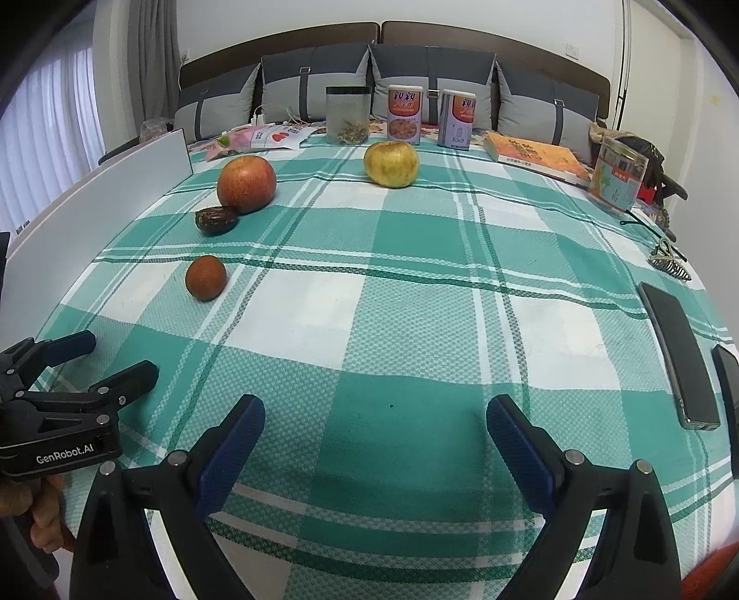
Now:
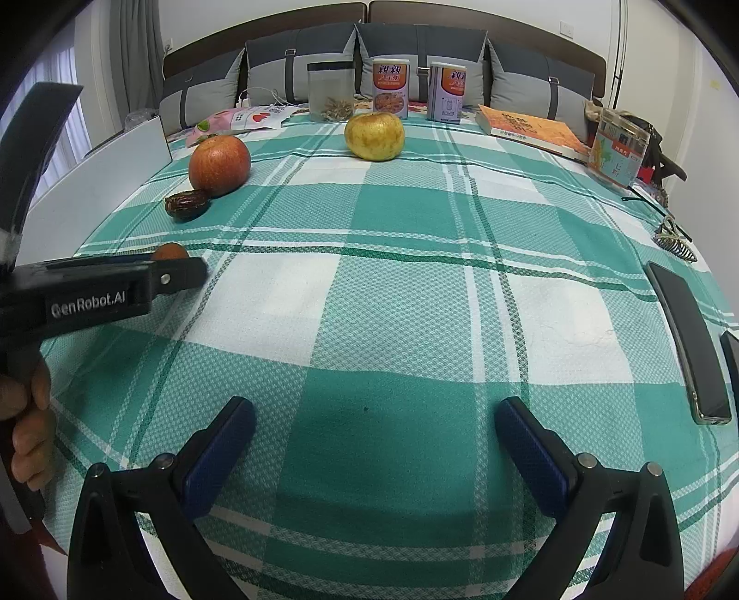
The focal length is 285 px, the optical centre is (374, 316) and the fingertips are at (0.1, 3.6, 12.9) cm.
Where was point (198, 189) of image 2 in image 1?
[227, 206]
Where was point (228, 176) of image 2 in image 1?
[257, 196]
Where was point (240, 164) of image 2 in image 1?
[268, 185]
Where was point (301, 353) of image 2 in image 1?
[333, 358]
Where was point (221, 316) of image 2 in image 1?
[259, 325]
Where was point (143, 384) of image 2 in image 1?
[184, 383]
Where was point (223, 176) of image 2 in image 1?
[252, 195]
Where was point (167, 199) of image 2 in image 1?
[197, 213]
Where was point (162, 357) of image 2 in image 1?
[202, 359]
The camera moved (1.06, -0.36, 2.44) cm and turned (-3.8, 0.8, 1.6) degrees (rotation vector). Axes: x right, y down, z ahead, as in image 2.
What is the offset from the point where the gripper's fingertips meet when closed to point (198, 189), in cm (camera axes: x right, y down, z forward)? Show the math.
Same point in image 1: (227, 206)
Lens distortion: too large to triangulate
Depth by eye ~ 21.5 cm
Right of the camera ~ -16.9 cm
Down from the camera ~ -12.2 cm
From the fingertips = (right, down, depth) - fingertips = (-16.9, -12.2, 21.5) - (0.1, 3.6, 12.9) = (-17.0, -15.8, 8.6) cm
If I closed now, would that point be between the fingertips? no
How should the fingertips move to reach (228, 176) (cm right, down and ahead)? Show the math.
Same point in image 1: (257, 196)
Lens distortion: too large to triangulate
Depth by eye ~ 22.2 cm
Right of the camera ~ -13.9 cm
Down from the camera ~ -13.4 cm
From the fingertips = (right, down, depth) - fingertips = (-13.9, -13.4, 22.2) - (0.1, 3.6, 12.9) = (-14.0, -17.0, 9.3) cm
If I closed now, would that point be between the fingertips? no
